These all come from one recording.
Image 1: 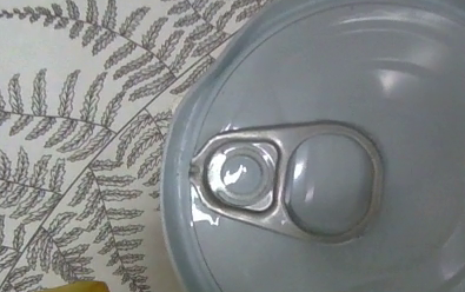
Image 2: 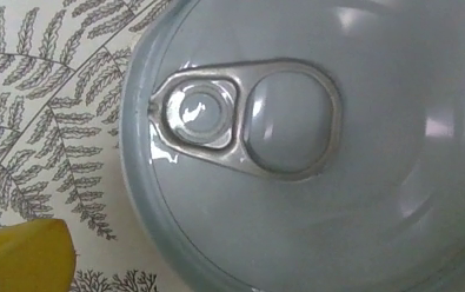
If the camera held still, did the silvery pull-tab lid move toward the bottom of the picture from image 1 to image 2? no
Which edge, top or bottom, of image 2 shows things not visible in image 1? bottom
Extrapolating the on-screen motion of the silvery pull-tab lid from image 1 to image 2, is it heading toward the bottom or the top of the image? the top
